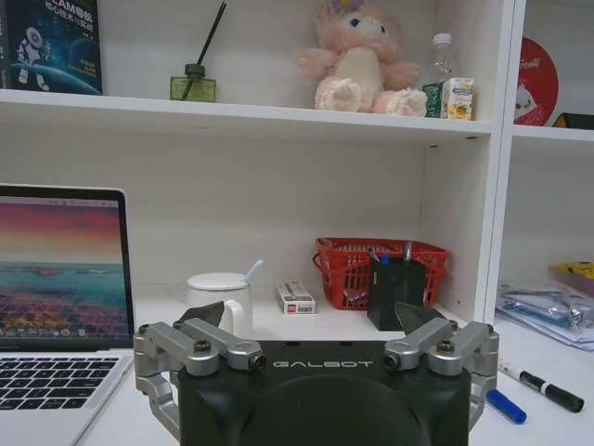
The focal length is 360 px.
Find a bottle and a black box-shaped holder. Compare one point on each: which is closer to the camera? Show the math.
Bottle: pixel (197, 88), depth ≈ 73.3 cm
Black box-shaped holder: pixel (396, 278), depth ≈ 57.7 cm
Comparison: 57.7 < 73.3
Closer to the camera: black box-shaped holder
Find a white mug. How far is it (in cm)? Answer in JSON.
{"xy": [227, 288], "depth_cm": 45.7}
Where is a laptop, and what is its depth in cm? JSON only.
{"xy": [67, 320], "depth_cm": 43.2}
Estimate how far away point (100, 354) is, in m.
0.438
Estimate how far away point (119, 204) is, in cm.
39.6
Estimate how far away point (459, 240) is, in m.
0.677
